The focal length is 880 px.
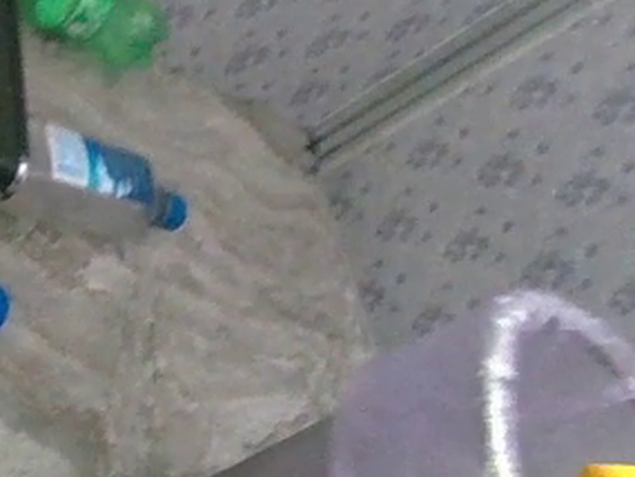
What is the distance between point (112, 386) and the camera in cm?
56.6

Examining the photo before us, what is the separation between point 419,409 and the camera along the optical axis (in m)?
0.33

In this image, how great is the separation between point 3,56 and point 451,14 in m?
0.54

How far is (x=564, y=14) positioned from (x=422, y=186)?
0.23 meters

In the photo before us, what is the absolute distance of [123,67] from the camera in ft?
2.44

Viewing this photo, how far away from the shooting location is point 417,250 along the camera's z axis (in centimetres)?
97.9

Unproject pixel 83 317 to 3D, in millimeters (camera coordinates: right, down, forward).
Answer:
(-156, 53, 571)

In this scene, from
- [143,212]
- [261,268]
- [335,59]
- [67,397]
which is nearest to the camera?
[67,397]

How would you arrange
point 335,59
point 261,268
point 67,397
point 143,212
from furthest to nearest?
point 335,59 → point 261,268 → point 143,212 → point 67,397

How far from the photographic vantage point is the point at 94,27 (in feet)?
2.19

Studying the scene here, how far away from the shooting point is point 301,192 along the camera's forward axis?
92.3cm

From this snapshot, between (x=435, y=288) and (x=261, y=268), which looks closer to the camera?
(x=261, y=268)

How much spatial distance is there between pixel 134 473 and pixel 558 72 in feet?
2.01

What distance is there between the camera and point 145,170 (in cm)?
60.5

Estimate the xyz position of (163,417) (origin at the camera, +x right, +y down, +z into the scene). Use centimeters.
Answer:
(-10.5, 12.2, 59.3)

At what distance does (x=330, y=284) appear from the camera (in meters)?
0.88

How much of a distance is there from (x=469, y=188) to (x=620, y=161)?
15.2 centimetres

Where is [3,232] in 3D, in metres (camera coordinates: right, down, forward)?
(-0.202, -0.003, 0.542)

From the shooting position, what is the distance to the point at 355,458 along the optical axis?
33.4 centimetres

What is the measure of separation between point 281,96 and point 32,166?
18.85 inches

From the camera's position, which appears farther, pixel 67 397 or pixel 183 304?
pixel 183 304

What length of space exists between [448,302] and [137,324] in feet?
1.39
